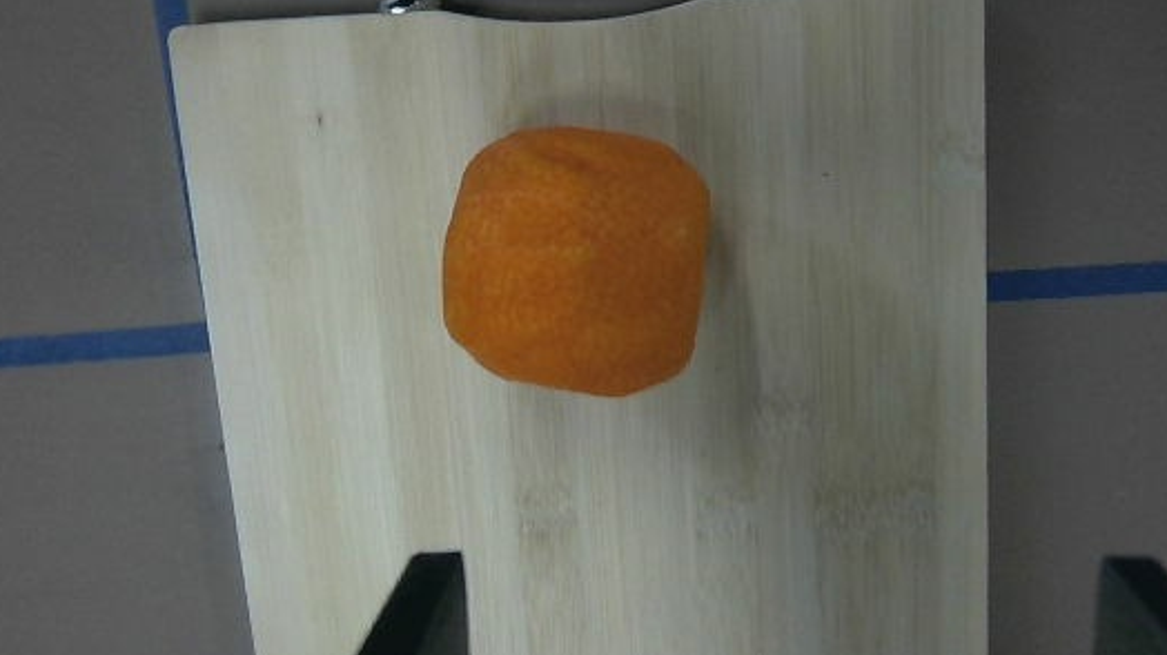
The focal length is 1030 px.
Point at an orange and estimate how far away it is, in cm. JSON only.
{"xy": [575, 243], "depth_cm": 25.4}
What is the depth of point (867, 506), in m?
0.335
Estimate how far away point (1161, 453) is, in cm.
34.0
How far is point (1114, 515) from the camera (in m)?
0.345
